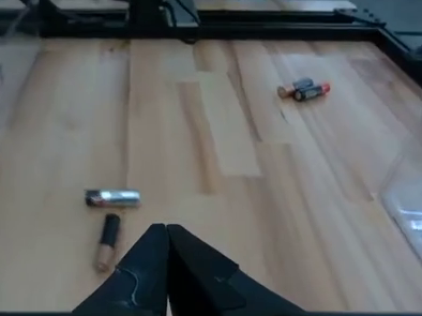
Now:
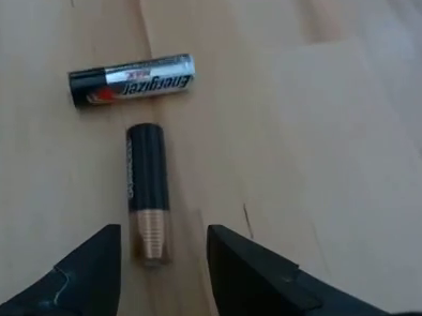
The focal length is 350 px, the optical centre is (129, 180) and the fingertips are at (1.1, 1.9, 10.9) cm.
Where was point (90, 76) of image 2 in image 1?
[94, 192]
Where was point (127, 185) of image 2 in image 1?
[99, 237]
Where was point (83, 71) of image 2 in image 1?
[92, 189]
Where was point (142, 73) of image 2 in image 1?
[117, 194]
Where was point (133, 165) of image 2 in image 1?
[103, 229]
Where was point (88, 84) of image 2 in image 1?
[93, 195]
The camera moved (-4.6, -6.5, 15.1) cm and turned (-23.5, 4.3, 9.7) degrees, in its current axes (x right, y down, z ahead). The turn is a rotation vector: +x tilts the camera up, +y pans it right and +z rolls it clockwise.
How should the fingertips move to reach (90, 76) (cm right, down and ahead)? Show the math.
Match in image 1: (94, 192)
Lens distortion: small
With the camera's turn undone = (94, 192) rotated by (23.5, -4.3, -9.7) degrees = (53, 51)
Parallax in x = 53 - 90 = -37 px
Pixels from centre = 53 - 129 = -76 px
Depth = (focal length · move right - pixels from centre · move ahead) / parallax = (350 · (-4.6) - (-76) · 15.1) / (-37) = (-1610 - (-1147.6)) / (-37) = -462.4 / (-37) = 12.5 cm
Right of the camera = (x - centre x) · depth / focal length = (90 - 129) · 12.5 / 350 = -1.4 cm
Down from the camera = (y - centre y) · depth / focal length = (76 - 180) · 12.5 / 350 = -3.7 cm
From the fingertips = (right, down, depth) - fingertips = (-1.4, -3.7, 12.5) - (1.1, 1.9, 10.9) = (-2.5, -5.6, 1.6) cm
If I closed now, would that point be between the fingertips? no
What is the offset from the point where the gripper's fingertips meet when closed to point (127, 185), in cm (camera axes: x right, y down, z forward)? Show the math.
Match in image 1: (99, 237)
Lens distortion: small
With the camera's turn undone = (99, 237) rotated by (23.5, -4.3, -9.7) degrees = (69, 98)
Parallax in y = 98 - 185 = -87 px
Pixels from centre = 98 - 180 = -82 px
Depth = (focal length · move down - pixels from centre · move ahead) / parallax = (350 · (-6.5) - (-82) · 15.1) / (-87) = (-2275 - (-1238.2)) / (-87) = -1036.8 / (-87) = 11.9 cm
Right of the camera = (x - centre x) · depth / focal length = (127 - 129) · 11.9 / 350 = -0.1 cm
Down from the camera = (y - centre y) · depth / focal length = (185 - 180) · 11.9 / 350 = 0.2 cm
From the fingertips = (right, down, depth) - fingertips = (-0.1, 0.2, 11.9) - (1.1, 1.9, 10.9) = (-1.2, -1.7, 1.0) cm
If I closed now, would that point be between the fingertips? no
